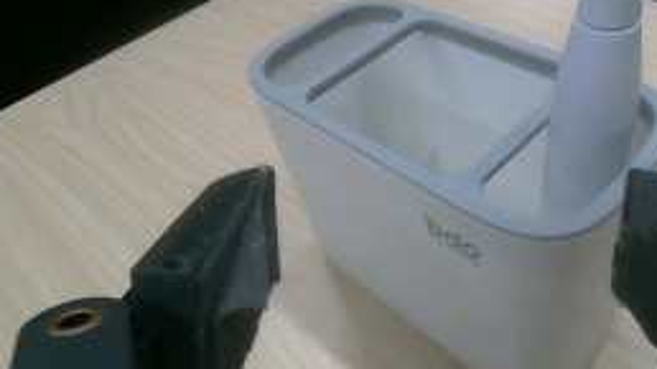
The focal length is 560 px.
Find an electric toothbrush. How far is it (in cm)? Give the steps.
Pixel: (597, 80)
Opposite edges: (568, 33), (639, 44)
Span in pixels = sqrt((639 - 568)^2 + (44 - 33)^2) = 72 px
True span: about 1.7 cm
Distance = focal length * true span / span in pixels = 560 * 1.7 / 72 = 13.2 cm
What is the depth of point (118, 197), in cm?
33.9
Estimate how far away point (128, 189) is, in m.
0.343
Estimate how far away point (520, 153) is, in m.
0.186
